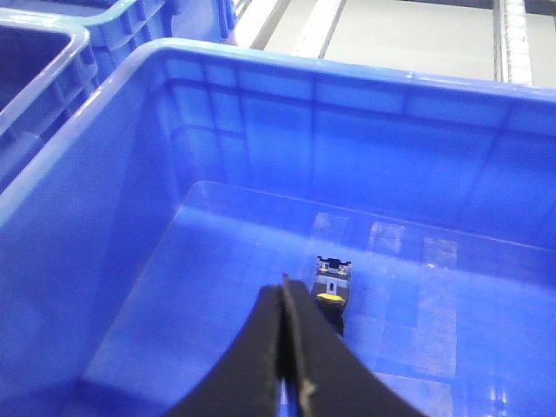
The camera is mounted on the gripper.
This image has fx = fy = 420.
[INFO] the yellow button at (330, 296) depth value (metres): 0.323
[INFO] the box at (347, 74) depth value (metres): 0.298
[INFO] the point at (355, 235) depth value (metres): 0.392
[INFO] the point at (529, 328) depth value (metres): 0.332
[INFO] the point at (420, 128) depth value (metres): 0.314
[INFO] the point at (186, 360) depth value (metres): 0.330
